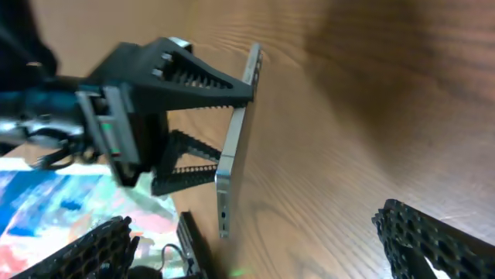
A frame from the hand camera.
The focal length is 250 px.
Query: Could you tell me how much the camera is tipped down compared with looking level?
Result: approx. 31°
